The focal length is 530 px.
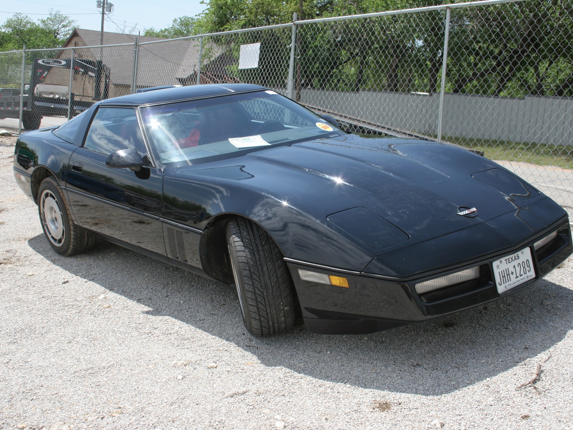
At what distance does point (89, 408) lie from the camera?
234cm

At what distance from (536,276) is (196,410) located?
71.2 inches

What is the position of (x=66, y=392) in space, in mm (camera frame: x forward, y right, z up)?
(2472, -1027, -832)

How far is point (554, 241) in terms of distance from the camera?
9.71 feet

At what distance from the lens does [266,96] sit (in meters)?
4.15

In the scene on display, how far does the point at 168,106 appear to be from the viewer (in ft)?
12.2

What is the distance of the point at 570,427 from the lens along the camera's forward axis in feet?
6.68

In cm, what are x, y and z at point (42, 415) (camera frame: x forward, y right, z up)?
(231, -107, -87)

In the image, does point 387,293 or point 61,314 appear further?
point 61,314

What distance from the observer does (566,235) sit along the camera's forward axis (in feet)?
9.94

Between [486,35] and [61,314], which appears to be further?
[486,35]

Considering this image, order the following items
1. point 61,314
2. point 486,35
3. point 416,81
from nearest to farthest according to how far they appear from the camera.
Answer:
point 61,314, point 486,35, point 416,81

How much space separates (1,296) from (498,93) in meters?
19.0

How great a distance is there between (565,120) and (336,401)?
51.0 ft

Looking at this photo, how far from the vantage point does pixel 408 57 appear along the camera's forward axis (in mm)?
16768

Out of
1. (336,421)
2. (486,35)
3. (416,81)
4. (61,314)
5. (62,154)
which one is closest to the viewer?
(336,421)

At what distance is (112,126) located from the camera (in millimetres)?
3947

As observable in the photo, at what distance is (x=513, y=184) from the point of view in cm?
312

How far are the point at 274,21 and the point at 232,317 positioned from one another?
2574 cm

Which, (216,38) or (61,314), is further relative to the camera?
(216,38)

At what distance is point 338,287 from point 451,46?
48.5 feet

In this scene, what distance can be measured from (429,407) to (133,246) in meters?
2.27

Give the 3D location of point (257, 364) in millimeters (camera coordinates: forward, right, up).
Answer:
(2668, -144, -754)
